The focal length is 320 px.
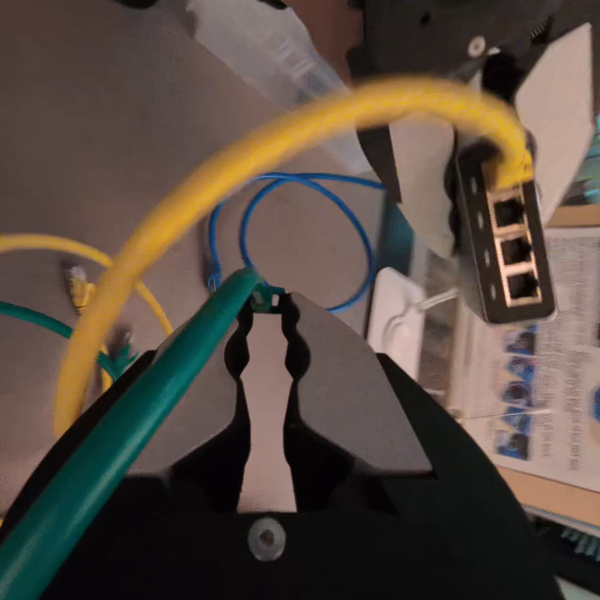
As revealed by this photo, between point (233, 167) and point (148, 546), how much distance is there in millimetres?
73

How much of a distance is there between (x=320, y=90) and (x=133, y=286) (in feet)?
1.16

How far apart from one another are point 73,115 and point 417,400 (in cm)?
30.4

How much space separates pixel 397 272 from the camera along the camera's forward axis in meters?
0.58

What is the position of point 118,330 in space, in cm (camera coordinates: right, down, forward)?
(-15.2, 2.6, 25.1)

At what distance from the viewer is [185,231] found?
28.8 centimetres

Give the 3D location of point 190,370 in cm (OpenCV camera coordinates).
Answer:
(-2.2, 1.4, 6.0)

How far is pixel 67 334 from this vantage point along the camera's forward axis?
0.22 metres

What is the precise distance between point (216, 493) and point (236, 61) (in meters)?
0.42

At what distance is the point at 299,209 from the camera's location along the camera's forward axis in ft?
1.35

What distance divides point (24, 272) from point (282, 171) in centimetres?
28.2

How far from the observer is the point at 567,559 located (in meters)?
3.63

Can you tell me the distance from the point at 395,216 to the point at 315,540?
0.58 metres

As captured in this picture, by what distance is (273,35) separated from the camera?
0.29m

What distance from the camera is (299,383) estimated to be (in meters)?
0.08

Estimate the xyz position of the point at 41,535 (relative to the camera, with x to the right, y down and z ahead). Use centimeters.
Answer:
(-3.7, 3.4, 4.1)

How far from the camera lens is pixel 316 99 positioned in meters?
0.36

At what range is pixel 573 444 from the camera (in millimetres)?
355
